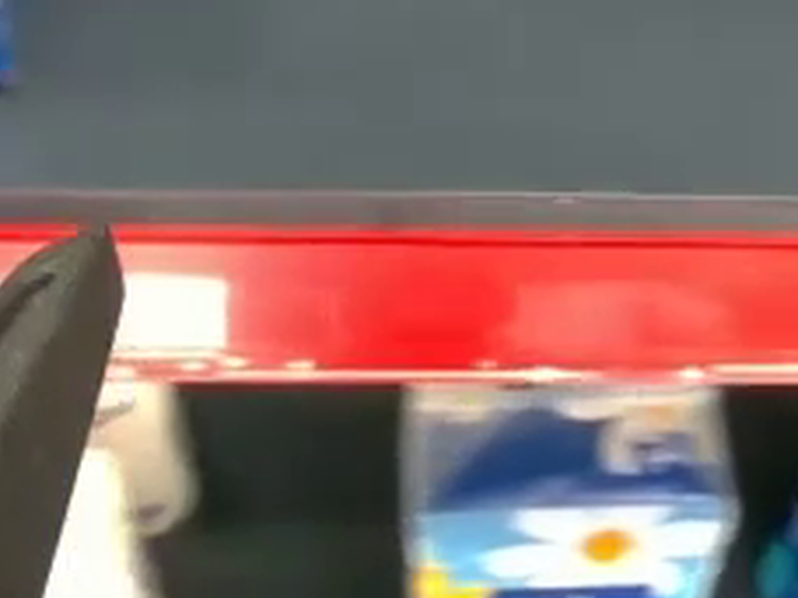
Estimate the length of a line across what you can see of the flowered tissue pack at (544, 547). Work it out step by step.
Real size ≈ 14.1 cm
Edge pixels: (407, 547), (726, 547)
Size in pixels = 726 - 407 = 319 px
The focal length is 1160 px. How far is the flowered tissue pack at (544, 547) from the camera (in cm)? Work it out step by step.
Depth = focal length × real size / size in pixels = 1160 × 14.1 / 319 = 51.3 cm
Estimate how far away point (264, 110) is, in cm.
31.0
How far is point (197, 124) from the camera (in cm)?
30.6
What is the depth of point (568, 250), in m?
0.287
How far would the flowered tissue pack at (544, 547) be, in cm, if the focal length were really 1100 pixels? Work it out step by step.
Depth = focal length × real size / size in pixels = 1100 × 14.1 / 319 = 48.6 cm
